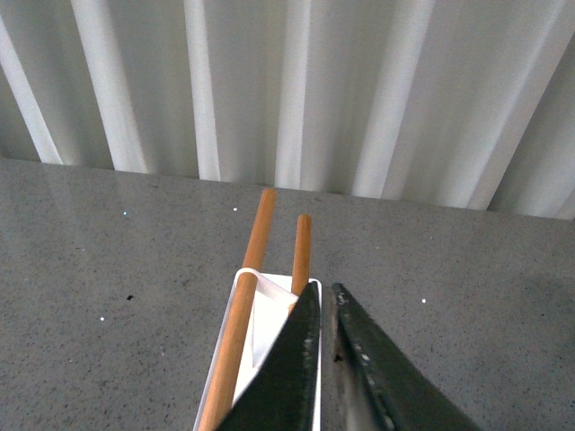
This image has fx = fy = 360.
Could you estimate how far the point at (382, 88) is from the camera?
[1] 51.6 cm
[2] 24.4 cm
1
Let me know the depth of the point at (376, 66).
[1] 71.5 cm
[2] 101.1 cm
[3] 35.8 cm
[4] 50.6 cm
4
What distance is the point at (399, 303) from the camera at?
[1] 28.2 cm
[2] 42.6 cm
2
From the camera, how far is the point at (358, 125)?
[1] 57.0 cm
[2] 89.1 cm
1
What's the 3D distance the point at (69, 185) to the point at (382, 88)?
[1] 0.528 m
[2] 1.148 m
1
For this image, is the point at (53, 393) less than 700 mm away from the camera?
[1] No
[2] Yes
2
